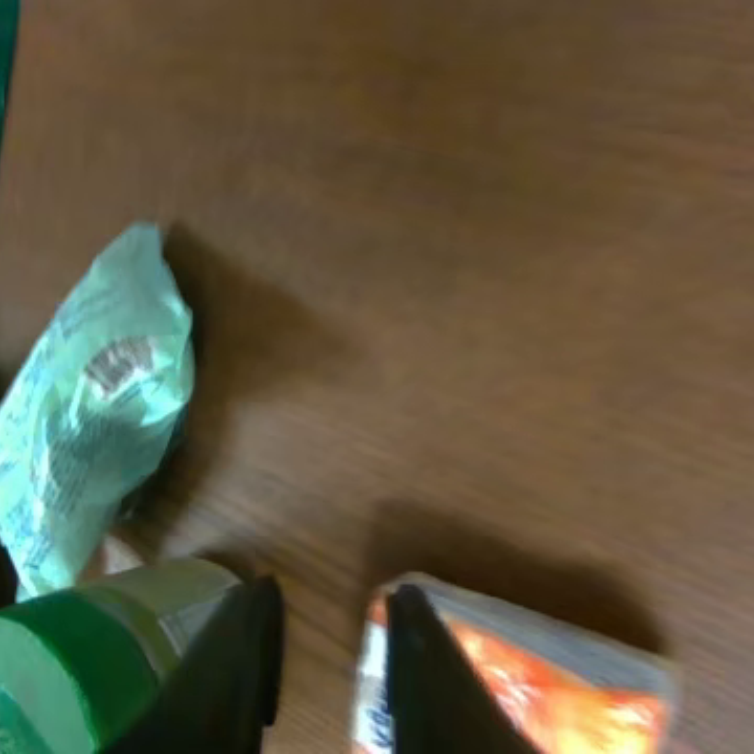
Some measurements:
Hit the green jar from its right side, as seen in the image: would it move toward the picture's middle? Answer in JSON.
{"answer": "no"}
Turn this picture through a half turn: is the green jar then on the left or right of it? Answer in JSON.
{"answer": "right"}
